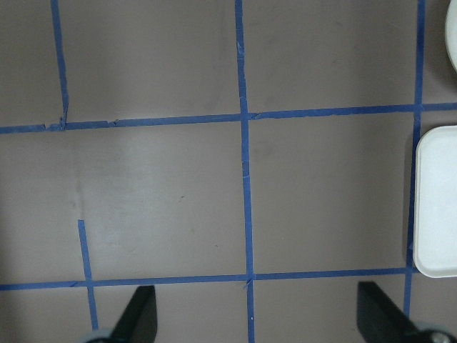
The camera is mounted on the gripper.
forward TCP travel left to the white tray @ (435, 214) (inches): 12.5
the white tray @ (435, 214) left/right of gripper: right
